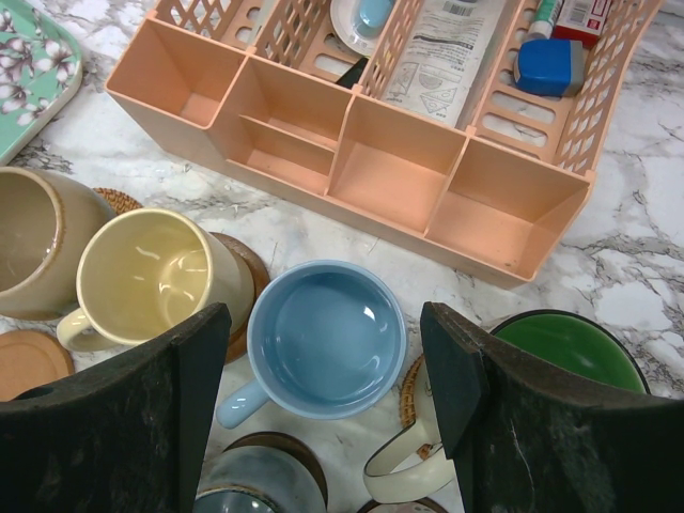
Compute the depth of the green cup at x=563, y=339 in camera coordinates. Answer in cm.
24.5 centimeters

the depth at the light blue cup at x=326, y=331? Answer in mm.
320 millimeters

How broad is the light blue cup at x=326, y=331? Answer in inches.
3.5 inches

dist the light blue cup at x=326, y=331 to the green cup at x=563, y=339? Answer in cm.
16.1 centimeters

